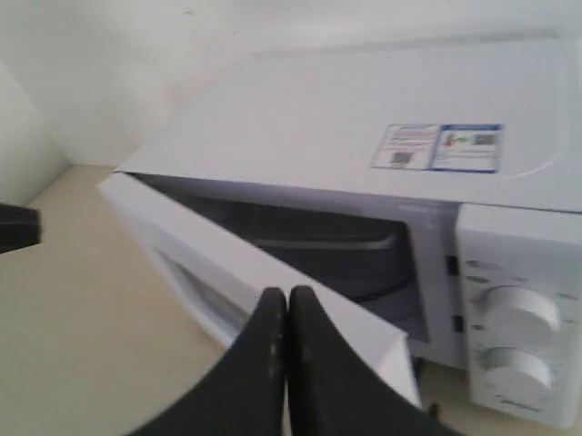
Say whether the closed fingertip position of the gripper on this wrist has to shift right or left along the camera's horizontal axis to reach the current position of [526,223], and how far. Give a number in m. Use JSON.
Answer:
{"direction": "right", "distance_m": 0.149}

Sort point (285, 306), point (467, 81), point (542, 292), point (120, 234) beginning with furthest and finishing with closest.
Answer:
point (120, 234) → point (467, 81) → point (542, 292) → point (285, 306)

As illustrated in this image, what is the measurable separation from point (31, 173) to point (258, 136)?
0.828 m

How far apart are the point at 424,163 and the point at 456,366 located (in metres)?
0.234

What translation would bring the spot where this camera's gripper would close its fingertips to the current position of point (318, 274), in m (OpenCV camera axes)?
(0.037, 0.063, 0.439)

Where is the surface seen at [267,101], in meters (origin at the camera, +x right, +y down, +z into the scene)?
(-0.026, -0.116, 0.532)

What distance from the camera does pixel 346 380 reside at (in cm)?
7.5

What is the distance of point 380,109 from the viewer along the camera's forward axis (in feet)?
1.458

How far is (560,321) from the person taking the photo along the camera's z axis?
302 mm

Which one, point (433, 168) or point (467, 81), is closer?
point (433, 168)

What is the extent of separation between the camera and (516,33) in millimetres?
499

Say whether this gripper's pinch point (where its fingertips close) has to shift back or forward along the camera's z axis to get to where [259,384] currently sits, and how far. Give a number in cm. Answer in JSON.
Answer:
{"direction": "back", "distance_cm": 4.8}

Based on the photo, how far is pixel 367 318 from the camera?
0.253m

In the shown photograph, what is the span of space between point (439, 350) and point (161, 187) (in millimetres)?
330

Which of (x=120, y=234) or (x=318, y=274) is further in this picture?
(x=120, y=234)

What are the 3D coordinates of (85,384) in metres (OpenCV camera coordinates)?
(-0.269, 0.245, 0.598)

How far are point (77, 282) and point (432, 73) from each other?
652mm

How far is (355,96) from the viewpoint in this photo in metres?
0.481

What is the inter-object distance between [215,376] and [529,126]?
1.172 feet

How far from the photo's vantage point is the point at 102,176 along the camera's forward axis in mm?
1050

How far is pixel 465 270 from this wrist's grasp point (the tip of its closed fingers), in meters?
0.226

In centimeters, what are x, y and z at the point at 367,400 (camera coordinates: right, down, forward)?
(1.2, 3.0, 6.8)

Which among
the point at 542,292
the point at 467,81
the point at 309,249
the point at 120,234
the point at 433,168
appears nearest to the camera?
the point at 542,292

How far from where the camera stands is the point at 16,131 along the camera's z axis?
3.352 ft

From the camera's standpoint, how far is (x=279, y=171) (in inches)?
15.94

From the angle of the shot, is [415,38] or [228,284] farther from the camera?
[415,38]

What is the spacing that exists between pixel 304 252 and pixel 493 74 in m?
0.278
